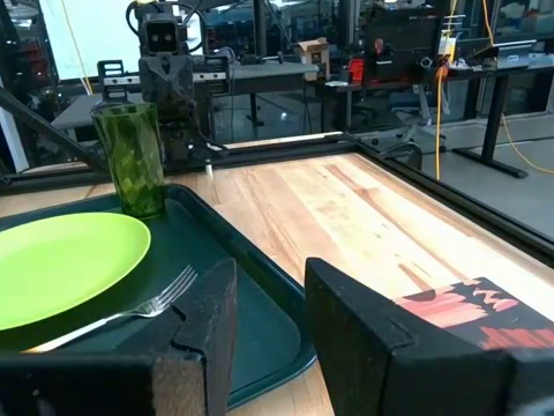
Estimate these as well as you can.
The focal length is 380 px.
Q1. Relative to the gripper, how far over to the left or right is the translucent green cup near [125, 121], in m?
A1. 0.160 metres to the left

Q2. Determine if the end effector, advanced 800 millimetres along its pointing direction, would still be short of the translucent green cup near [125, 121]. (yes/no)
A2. no

